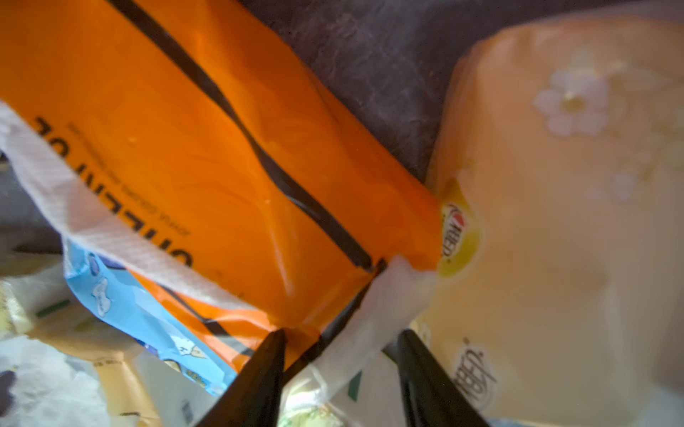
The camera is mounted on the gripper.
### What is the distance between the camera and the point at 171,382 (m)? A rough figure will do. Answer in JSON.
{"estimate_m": 0.14}

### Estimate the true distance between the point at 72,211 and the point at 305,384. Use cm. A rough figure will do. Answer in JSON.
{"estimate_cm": 8}

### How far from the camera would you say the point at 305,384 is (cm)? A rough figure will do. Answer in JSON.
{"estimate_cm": 8}

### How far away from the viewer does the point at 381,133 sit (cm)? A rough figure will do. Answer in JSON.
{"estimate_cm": 12}

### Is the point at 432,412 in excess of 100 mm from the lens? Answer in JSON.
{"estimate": false}

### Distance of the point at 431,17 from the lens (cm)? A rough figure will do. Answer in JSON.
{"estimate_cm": 10}

